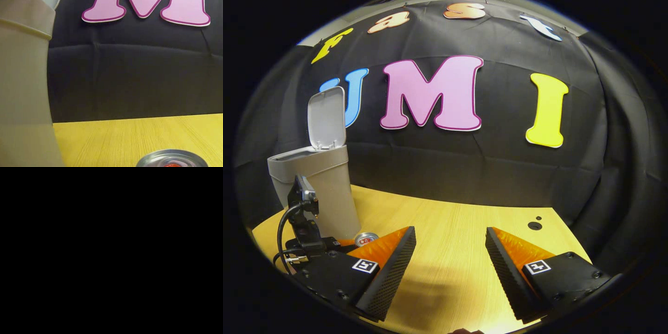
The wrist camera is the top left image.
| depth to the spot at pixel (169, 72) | 42.6 cm |
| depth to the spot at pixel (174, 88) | 43.6 cm |
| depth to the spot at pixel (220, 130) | 32.2 cm |
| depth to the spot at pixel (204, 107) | 44.1 cm |
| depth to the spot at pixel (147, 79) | 43.7 cm |
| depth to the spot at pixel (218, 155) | 22.0 cm |
